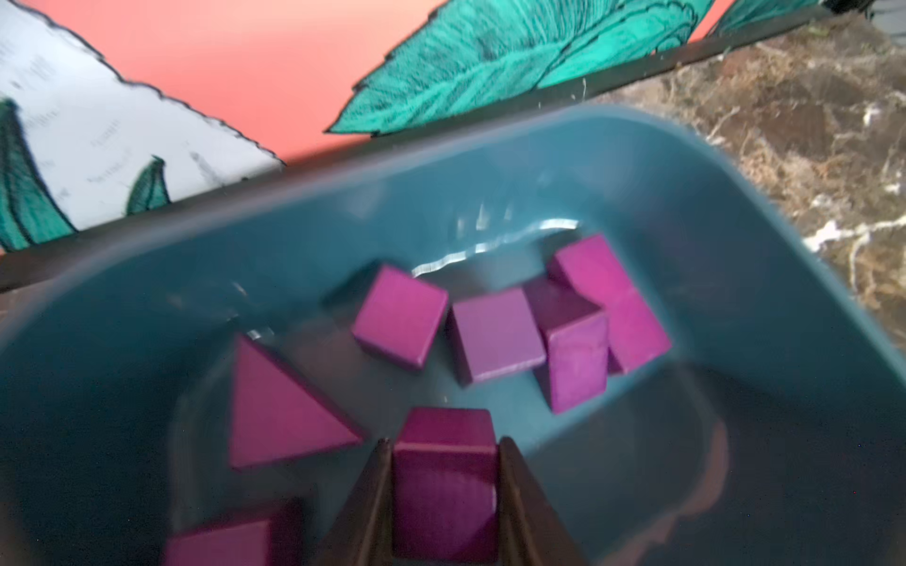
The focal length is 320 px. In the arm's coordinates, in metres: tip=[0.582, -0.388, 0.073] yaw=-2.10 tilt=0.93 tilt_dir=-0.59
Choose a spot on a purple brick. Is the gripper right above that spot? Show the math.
Purple brick: pixel (444, 489)
Where the gripper would land: (445, 453)
Error right in the picture ≈ -0.002 m
Error up in the picture ≈ -0.007 m
Picture right, in the arm's axes = (cos(yaw), sin(yaw)) = (cos(-2.10), sin(-2.10)) = (-0.505, -0.863)
Picture up, in the arm's axes = (-sin(yaw), cos(yaw)) = (0.863, -0.505)
Move = error right · picture right + error up · picture up = -0.002 · (-0.505, -0.863) + (-0.007) · (0.863, -0.505) = (-0.005, 0.005) m
Target = tip + move = (0.582, -0.388) + (-0.005, 0.005) = (0.577, -0.383) m
Distance to move = √((-0.005)² + 0.005²) = 0.007 m
Lined up (within 0.02 m)? 0.007 < 0.02, so yes
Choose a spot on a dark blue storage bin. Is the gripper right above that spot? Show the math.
Dark blue storage bin: pixel (489, 187)
Where the gripper would land: (445, 453)
Error right in the picture ≈ 0.019 m
Error up in the picture ≈ 0.094 m
Picture right, in the arm's axes = (cos(yaw), sin(yaw)) = (cos(-2.10), sin(-2.10)) = (-0.505, -0.863)
Picture up, in the arm's axes = (-sin(yaw), cos(yaw)) = (0.863, -0.505)
Move = error right · picture right + error up · picture up = 0.019 · (-0.505, -0.863) + 0.094 · (0.863, -0.505) = (0.072, -0.064) m
Target = tip + move = (0.582, -0.388) + (0.072, -0.064) = (0.654, -0.452) m
Distance to move = √(0.072² + (-0.064)²) = 0.096 m
Lined up (within 0.02 m)? 0.096 ≥ 0.02, so no
